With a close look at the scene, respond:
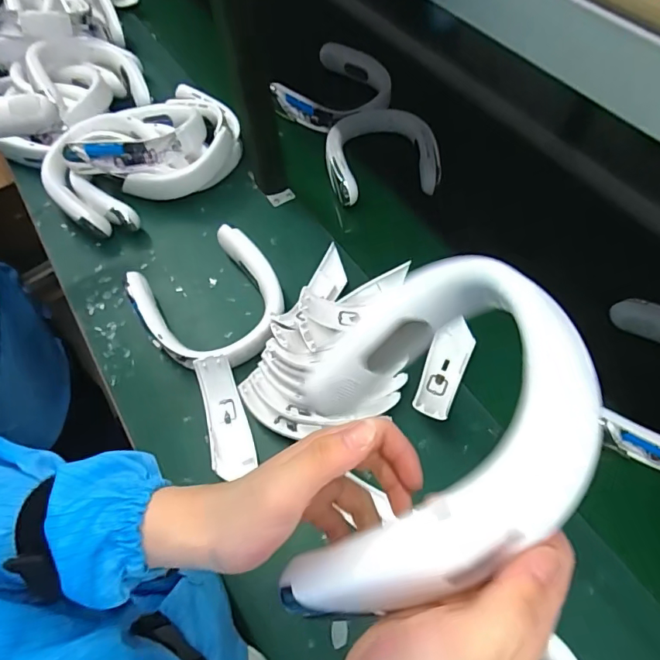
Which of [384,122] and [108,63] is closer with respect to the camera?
[384,122]

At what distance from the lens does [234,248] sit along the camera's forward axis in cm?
69.2

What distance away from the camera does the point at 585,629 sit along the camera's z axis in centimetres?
46.7

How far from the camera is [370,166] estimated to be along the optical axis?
2.859ft

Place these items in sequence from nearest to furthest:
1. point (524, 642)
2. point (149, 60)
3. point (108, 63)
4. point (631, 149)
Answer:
point (524, 642)
point (108, 63)
point (149, 60)
point (631, 149)

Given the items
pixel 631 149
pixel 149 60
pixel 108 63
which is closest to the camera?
pixel 108 63

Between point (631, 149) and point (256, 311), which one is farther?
point (631, 149)

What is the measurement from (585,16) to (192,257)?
607 mm

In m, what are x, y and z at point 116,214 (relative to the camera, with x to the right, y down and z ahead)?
(-0.334, -0.181, 0.740)

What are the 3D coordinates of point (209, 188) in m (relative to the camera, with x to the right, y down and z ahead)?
(-0.206, -0.242, 0.809)

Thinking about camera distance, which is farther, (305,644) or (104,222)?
(104,222)

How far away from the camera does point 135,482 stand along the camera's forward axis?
25.1cm

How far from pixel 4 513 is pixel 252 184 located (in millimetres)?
654

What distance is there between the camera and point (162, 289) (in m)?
0.716

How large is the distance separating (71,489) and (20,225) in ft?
3.785

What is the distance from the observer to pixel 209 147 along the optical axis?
0.767 meters

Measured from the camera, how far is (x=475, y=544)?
0.654 ft

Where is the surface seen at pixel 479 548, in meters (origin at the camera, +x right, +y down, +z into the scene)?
(0.063, 0.092, 0.199)

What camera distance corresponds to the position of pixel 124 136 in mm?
792

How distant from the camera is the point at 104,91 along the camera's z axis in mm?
901

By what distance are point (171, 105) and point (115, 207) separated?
0.786 feet

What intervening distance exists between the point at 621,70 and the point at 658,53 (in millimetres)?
19

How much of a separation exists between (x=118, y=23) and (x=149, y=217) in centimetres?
57.2
